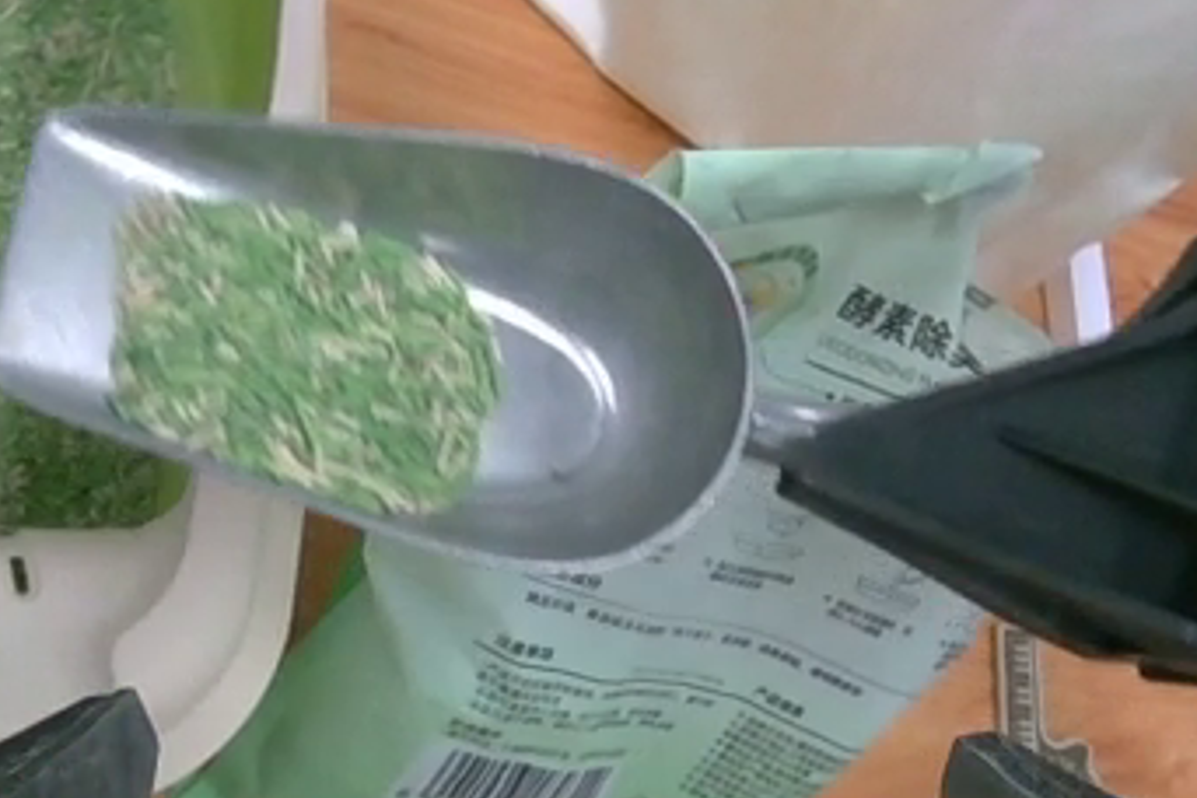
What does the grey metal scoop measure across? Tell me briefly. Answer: Looks like 75 millimeters.
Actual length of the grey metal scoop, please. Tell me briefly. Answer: Best guess, 149 millimeters.
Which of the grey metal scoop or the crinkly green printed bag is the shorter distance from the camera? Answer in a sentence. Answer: The grey metal scoop is nearer the lens.
